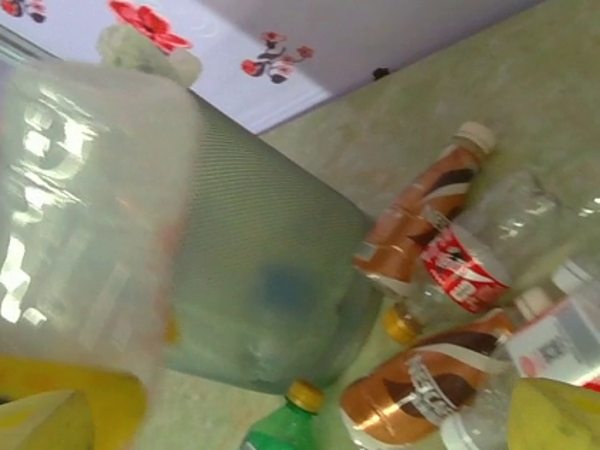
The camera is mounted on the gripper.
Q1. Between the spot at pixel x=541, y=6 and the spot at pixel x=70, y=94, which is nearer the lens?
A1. spot at pixel x=70, y=94

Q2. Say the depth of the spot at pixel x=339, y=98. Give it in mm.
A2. 734

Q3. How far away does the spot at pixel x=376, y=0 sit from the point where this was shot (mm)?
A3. 587

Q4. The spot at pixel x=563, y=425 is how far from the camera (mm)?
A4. 77

